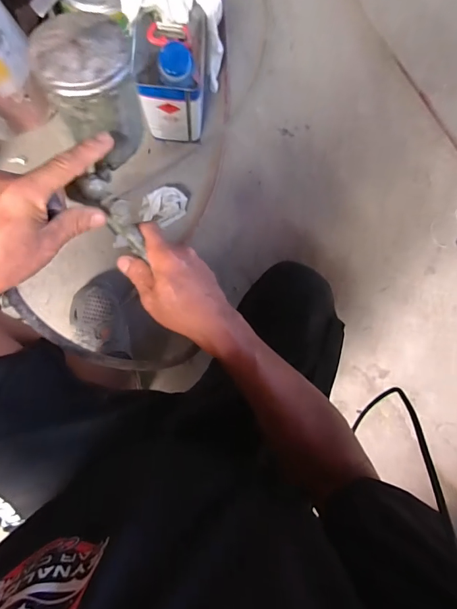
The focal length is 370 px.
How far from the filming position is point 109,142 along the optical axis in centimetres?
30.6

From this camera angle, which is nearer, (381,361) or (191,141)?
(191,141)

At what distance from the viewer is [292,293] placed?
561 mm

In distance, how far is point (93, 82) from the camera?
0.931ft

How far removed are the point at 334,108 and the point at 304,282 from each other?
1.622ft

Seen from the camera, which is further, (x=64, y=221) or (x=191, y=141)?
(x=191, y=141)

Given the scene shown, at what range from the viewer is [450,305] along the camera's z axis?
84.9 cm

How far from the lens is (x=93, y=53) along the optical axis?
0.285 metres

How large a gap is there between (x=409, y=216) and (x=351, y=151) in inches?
7.59

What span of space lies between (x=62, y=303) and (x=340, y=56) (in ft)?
2.604

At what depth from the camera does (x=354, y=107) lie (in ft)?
2.672

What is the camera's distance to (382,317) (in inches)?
33.29

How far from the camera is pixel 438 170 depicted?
0.821 m

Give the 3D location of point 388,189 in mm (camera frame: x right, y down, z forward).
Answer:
(357, -258, 827)

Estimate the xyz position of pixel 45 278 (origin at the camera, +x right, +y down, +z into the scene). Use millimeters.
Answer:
(-371, -54, 752)

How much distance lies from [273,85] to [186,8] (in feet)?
1.024

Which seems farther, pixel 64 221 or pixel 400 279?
pixel 400 279

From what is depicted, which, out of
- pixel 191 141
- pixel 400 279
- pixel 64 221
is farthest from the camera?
pixel 400 279

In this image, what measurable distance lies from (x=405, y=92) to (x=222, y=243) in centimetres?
52.4

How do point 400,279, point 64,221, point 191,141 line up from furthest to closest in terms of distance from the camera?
point 400,279 > point 191,141 > point 64,221

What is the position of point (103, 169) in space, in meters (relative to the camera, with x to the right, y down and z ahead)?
(-0.141, -0.152, 0.413)

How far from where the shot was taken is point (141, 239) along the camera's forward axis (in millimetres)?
381

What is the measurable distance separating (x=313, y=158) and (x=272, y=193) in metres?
0.122
